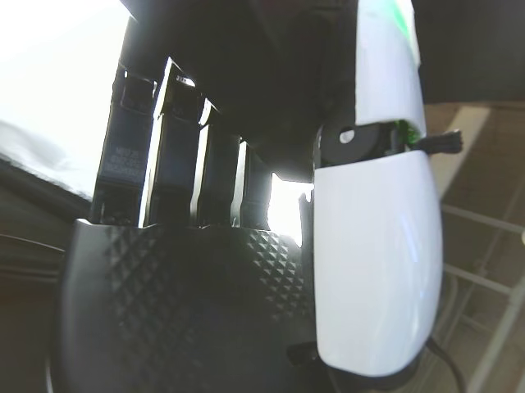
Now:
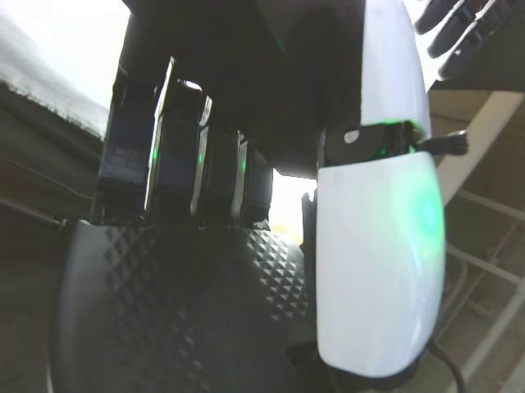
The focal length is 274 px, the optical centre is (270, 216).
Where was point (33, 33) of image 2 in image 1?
out of view
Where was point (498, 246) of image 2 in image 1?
[485, 258]
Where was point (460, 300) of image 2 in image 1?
[454, 317]
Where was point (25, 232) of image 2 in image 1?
out of view
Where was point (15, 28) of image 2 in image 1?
out of view
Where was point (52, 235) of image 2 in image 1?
out of view
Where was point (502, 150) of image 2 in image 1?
[477, 162]
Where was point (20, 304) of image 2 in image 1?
out of view
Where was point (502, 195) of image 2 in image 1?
[482, 206]
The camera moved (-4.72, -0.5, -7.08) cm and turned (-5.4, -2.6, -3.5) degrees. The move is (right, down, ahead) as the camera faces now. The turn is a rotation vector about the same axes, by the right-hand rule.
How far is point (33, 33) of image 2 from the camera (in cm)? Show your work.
Same point in image 1: out of view, so can't triangulate
Depth by eye ≈ 29.4 cm
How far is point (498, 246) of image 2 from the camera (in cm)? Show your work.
Same point in image 1: (485, 258)
Lens distortion: too large to triangulate
Depth by eye ≈ 215.7 cm
